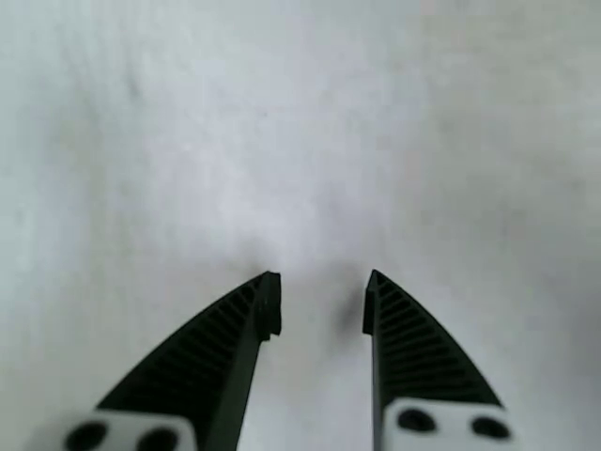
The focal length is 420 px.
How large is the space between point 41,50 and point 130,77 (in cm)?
4.0

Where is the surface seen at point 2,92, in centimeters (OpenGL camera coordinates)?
(-11.5, 5.1, -16.3)

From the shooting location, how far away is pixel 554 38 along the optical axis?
4.83 inches

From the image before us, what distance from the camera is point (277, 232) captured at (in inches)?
5.47

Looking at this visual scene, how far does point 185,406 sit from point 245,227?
2.77 inches

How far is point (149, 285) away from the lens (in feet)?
0.487

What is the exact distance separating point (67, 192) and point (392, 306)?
0.123m

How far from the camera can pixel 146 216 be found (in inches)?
5.87

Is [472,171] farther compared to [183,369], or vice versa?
[472,171]

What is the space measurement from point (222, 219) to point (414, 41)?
8.3 cm

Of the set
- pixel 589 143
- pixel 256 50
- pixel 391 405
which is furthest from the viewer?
pixel 256 50

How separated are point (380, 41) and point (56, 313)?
0.147 m

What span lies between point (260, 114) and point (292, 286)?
58 mm

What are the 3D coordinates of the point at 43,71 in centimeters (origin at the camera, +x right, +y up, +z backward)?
(-9.6, 5.8, -15.9)

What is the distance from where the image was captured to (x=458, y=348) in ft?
0.308

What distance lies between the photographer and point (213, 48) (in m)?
0.145

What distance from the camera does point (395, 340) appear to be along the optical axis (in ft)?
0.321

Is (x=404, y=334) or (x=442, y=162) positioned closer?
(x=404, y=334)

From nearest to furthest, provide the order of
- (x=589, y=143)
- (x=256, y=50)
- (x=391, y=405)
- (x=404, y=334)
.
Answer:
(x=391, y=405) < (x=404, y=334) < (x=589, y=143) < (x=256, y=50)

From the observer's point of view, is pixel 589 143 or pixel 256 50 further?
pixel 256 50

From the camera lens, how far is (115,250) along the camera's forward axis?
151 millimetres

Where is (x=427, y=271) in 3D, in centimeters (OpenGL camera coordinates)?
(3.9, -1.4, -12.9)

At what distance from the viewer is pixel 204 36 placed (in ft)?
0.477
